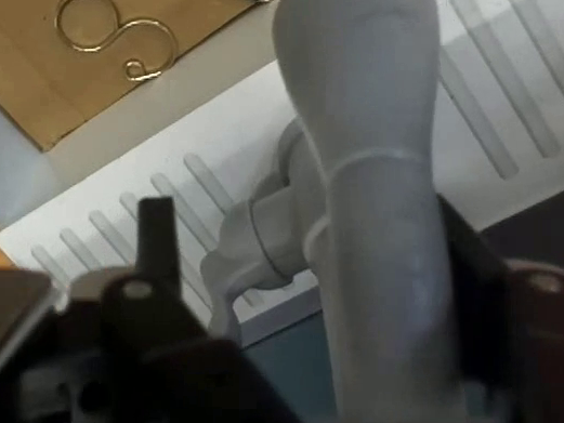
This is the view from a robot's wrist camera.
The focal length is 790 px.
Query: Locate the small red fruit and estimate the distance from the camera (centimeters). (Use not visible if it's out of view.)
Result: not visible
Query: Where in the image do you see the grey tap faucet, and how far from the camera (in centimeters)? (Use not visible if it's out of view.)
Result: column 384, row 211, 14.2cm
